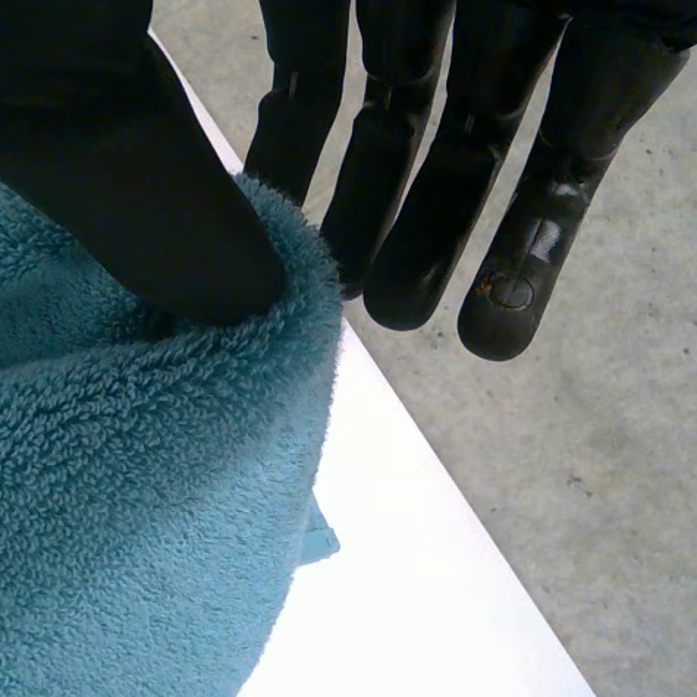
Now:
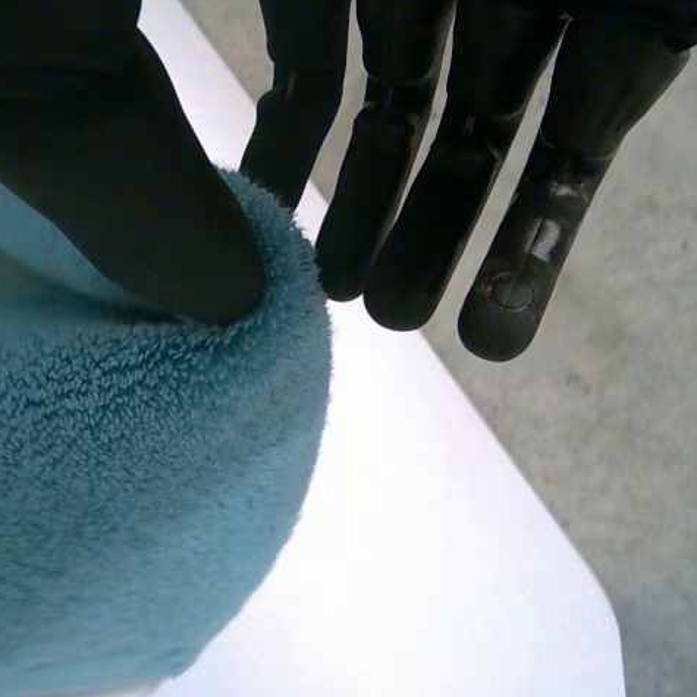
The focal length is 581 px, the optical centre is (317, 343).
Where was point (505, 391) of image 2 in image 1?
[503, 491]
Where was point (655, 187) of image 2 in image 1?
[656, 292]
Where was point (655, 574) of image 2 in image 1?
out of view
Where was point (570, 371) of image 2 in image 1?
[571, 474]
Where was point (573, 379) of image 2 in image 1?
[574, 482]
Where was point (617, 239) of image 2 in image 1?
[619, 341]
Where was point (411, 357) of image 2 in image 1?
[410, 452]
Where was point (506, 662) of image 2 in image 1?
out of view
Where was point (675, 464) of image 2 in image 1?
[682, 577]
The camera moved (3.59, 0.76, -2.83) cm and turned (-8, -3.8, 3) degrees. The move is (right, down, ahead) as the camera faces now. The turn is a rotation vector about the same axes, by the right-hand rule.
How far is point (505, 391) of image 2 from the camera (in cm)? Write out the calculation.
Match in image 1: (503, 491)
Lens distortion: small
Corrected for the turn = (503, 491) rotated by (8, 3.8, -3) degrees = (547, 399)
Shift in x = 547 − 505 = 42 px
Pixels from centre = 547 − 317 = 230 px
Depth = (focal length × move right − pixels from centre × move ahead) ÷ shift = (581 × 3.59 − 230 × (-2.83)) ÷ 42 = (2085.79 − (-650.9)) ÷ 42 = 2736.69 ÷ 42 = 65.2 cm
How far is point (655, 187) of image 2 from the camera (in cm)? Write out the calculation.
Match in image 1: (656, 292)
Lens distortion: small
Corrected for the turn = (656, 292) rotated by (8, 3.8, -3) degrees = (714, 184)
Shift in x = 714 − 655 = 59 px
Pixels from centre = 714 − 317 = 397 px
Depth = (focal length × move right − pixels from centre × move ahead) ÷ shift = (581 × 3.59 − 397 × (-2.83)) ÷ 59 = (2085.79 − (-1123.51)) ÷ 59 = 3209.3 ÷ 59 = 54.4 cm
